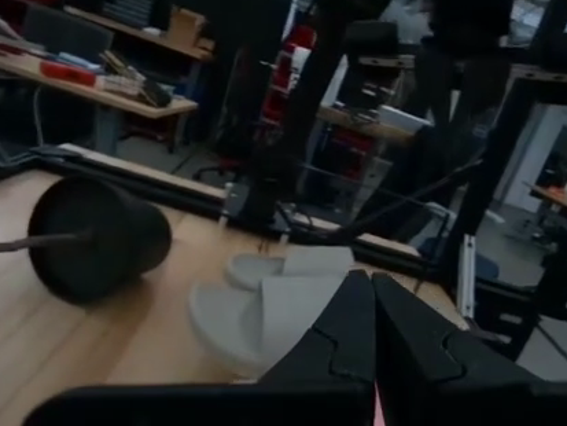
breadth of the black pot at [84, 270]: 124 millimetres.
